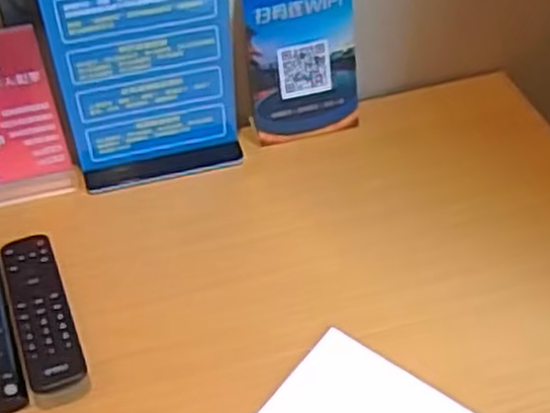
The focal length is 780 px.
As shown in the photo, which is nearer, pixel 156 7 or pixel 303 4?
pixel 156 7

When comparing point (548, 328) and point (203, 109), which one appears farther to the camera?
point (203, 109)

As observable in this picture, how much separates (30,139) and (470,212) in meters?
0.385

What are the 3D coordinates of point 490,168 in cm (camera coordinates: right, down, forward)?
(18.5, -3.2, 67.4)

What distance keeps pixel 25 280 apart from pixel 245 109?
265 millimetres

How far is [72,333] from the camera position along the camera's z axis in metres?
0.577

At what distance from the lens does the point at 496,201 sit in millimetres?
656

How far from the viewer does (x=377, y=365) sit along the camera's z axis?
561mm

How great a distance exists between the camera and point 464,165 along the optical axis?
681 millimetres

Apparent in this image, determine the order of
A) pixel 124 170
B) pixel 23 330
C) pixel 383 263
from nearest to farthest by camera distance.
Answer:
pixel 23 330
pixel 383 263
pixel 124 170

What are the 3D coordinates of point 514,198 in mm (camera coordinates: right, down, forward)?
(199, -6, 655)

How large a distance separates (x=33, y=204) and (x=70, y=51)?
15.2cm

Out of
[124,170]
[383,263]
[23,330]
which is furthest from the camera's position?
[124,170]

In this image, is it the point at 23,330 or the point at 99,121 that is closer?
the point at 23,330

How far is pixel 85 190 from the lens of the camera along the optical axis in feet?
2.326

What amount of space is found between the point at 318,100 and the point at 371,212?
4.82 inches

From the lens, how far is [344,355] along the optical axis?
0.571m

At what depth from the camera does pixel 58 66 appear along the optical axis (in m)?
0.634

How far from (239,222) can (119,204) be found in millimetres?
109

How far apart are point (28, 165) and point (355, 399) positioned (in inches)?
14.22

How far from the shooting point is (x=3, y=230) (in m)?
0.669

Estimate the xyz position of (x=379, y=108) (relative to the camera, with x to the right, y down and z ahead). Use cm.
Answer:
(9.9, -9.3, 74.7)

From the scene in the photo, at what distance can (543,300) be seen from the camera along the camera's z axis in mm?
606
